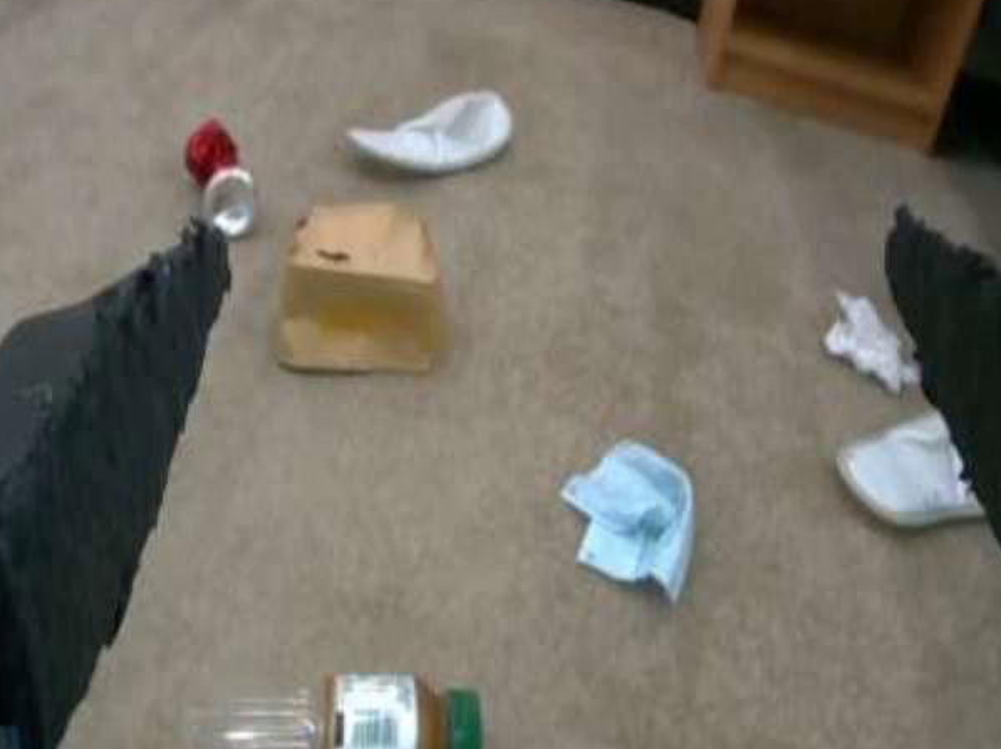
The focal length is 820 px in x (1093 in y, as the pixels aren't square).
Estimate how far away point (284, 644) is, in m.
0.540
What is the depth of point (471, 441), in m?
0.707
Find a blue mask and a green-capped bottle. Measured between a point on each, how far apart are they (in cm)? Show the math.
Blue mask: at (634, 511), depth ≈ 65.8 cm
Green-capped bottle: at (363, 731), depth ≈ 45.3 cm
Gap in the image plane ≈ 19.1 cm
Depth gap = 65.8 − 45.3 = 20.5 cm
Distance = √(gap in the image plane² + depth gap²) = √(19.1² + 20.5²) = 28.0 cm
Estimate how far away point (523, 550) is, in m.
0.636
